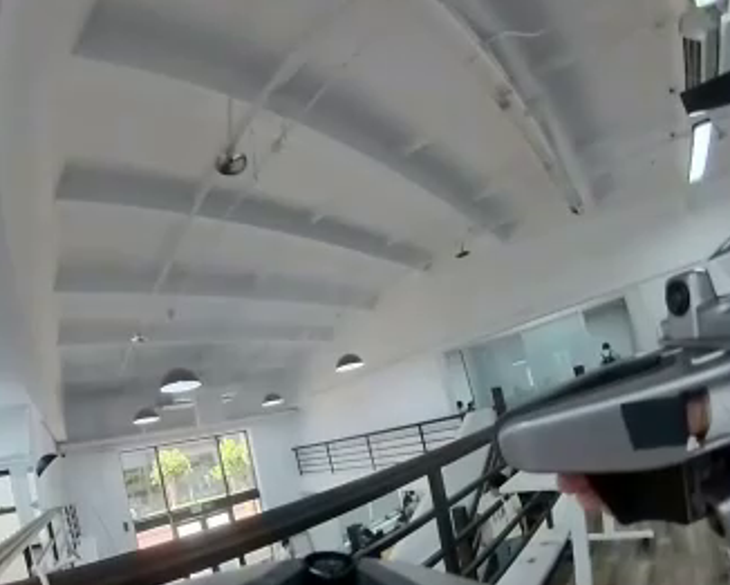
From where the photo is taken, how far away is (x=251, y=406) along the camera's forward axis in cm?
600.7

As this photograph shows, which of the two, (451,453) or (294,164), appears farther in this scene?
(294,164)

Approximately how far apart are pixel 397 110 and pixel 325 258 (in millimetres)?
2447

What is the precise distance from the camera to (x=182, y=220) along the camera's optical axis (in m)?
3.306

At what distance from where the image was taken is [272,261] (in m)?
4.596

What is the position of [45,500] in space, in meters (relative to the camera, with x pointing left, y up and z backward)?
(4.029, -2.286, -2.575)

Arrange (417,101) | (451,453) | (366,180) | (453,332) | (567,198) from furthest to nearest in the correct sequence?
(453,332), (567,198), (366,180), (417,101), (451,453)

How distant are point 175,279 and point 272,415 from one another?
10.867ft

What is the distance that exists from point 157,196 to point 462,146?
2.920 m

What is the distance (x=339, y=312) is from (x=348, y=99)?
4.423 metres

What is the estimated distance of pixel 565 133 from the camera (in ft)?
10.542

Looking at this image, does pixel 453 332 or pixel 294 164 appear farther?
pixel 453 332

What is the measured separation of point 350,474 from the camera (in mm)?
5524

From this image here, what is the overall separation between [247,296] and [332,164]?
89.77 inches

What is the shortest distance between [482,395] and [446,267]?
2.545 m

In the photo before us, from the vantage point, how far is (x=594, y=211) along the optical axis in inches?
180.98

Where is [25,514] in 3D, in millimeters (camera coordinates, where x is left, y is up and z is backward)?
(4659, -2618, -2565)

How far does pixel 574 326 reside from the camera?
5759mm

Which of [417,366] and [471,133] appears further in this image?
[417,366]

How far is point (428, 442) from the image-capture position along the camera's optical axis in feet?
17.937

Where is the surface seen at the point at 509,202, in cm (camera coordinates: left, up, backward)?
(-192.7, 126.7, -461.3)

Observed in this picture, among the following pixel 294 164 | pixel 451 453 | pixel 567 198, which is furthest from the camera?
pixel 567 198

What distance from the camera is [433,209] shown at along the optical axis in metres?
4.516
